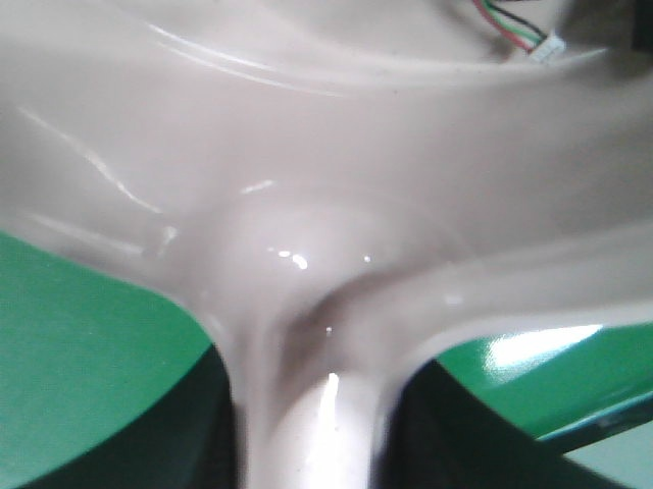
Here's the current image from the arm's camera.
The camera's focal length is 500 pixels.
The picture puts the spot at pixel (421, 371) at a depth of 91 mm.
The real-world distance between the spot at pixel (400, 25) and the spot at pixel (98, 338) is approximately 205 mm.
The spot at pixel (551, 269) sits 117 mm from the camera.
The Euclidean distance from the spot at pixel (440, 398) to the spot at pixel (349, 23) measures 86 mm.
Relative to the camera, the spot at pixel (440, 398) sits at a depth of 80 mm.
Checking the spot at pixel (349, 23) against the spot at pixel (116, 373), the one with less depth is the spot at pixel (349, 23).
